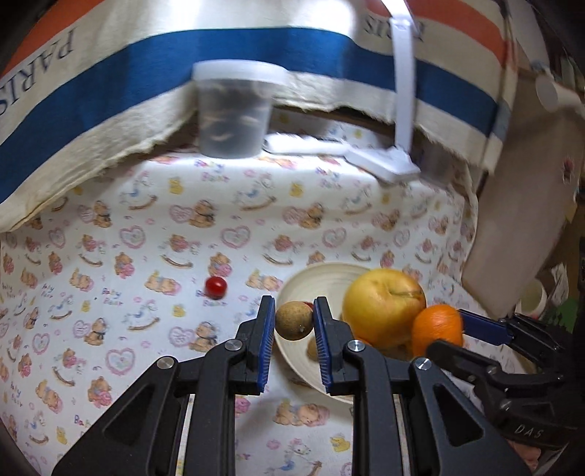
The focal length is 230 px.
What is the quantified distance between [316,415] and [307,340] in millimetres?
82

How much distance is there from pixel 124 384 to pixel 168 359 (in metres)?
0.154

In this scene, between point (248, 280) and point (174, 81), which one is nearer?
point (174, 81)

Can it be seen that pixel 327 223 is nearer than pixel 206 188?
No

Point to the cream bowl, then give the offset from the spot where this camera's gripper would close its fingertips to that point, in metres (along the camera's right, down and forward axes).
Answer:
(314,278), offset (0.030, 0.009, 0.156)

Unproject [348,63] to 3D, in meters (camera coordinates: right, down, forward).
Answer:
(0.077, -0.246, 0.225)

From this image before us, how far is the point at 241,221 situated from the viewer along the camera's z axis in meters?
0.257

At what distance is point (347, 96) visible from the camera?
294 millimetres

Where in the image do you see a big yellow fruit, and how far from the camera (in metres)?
(386, 306), 0.182 metres

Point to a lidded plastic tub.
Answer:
(236, 109)

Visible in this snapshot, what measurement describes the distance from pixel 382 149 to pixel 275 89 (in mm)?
221

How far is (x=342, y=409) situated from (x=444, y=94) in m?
0.396

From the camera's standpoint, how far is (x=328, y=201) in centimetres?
27.0

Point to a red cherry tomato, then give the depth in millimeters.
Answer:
(216, 286), 245 millimeters

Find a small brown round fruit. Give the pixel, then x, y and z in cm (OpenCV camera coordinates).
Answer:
(293,325), at (0.1, 4.5, 12.0)

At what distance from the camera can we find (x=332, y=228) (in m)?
0.299

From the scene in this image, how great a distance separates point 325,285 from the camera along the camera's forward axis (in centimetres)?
29.0

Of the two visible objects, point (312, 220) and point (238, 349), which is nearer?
point (238, 349)

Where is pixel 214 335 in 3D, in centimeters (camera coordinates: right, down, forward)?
(-7.9, 9.4, 20.9)

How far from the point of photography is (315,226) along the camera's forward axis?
29.0cm

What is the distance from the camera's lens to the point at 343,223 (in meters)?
0.299

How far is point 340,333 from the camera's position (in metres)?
0.088

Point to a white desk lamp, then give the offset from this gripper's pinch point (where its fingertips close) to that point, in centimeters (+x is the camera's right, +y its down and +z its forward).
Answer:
(383, 161), offset (12.5, -14.7, 14.1)
